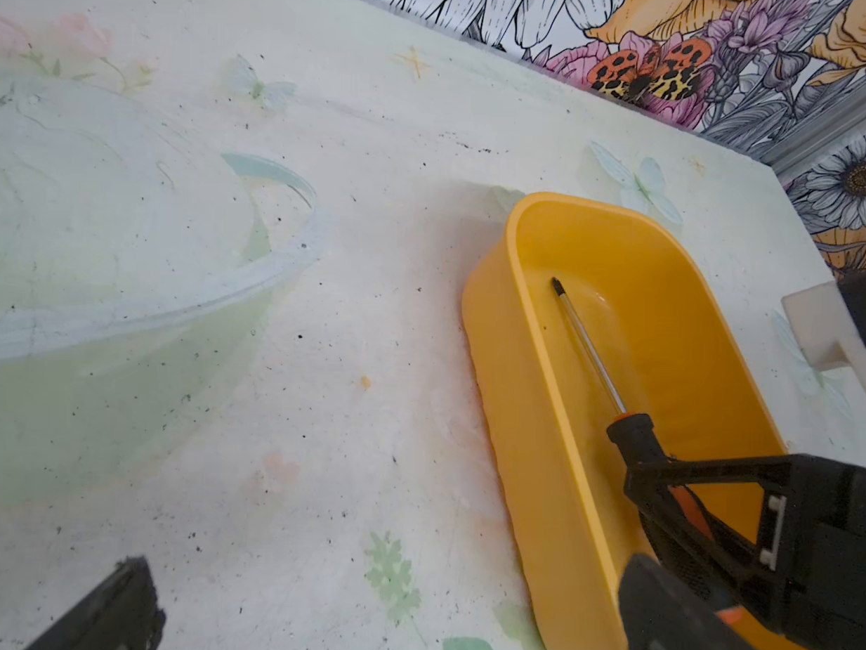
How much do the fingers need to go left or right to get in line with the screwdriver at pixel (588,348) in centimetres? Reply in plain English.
I need to move sideways to line up with the screwdriver at pixel (588,348), and the move is 14.0 cm right.
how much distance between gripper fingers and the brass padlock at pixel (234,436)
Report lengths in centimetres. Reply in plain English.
I'd need a view that shows the brass padlock, and this one doesn't.
